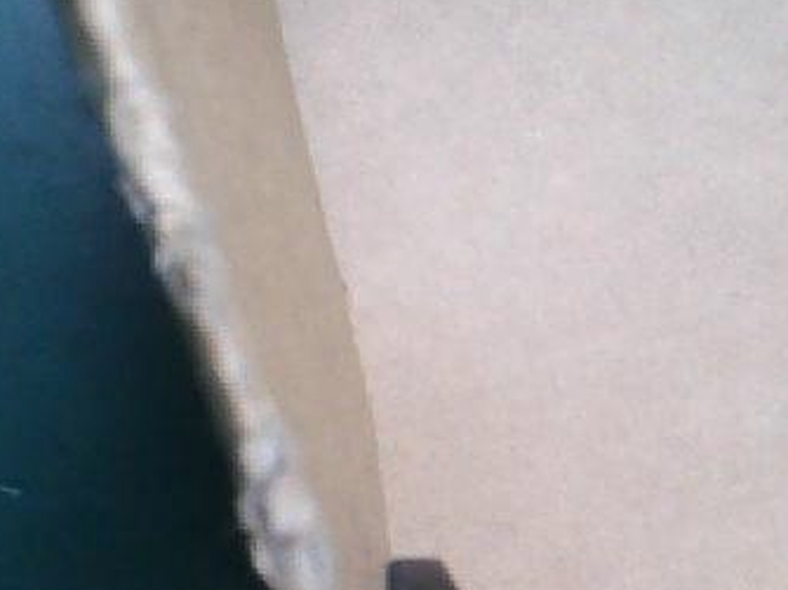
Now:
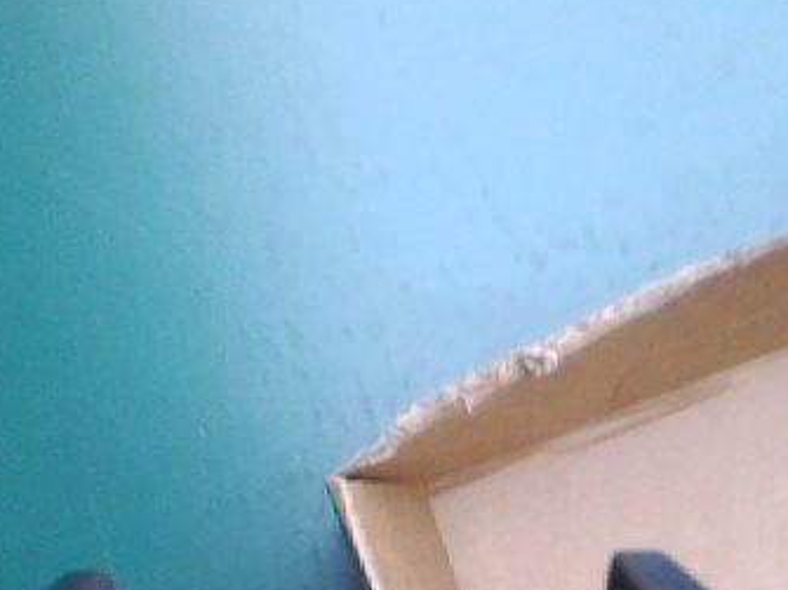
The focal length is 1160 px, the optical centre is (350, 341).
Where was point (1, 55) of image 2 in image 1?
out of view
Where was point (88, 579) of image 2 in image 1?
on the gripper
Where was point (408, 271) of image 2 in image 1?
out of view
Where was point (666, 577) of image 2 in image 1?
on the gripper
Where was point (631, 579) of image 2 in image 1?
on the gripper
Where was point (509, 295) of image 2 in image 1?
out of view
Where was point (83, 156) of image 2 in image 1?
out of view
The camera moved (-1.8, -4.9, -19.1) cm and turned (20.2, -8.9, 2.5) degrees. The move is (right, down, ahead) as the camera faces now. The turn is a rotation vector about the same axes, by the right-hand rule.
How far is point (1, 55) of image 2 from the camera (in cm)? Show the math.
Match in image 1: out of view, so can't triangulate
Depth ~ 39.8 cm
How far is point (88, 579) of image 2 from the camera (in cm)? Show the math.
Match in image 1: it moves with the camera, so can't triangulate
Depth ~ 11.2 cm
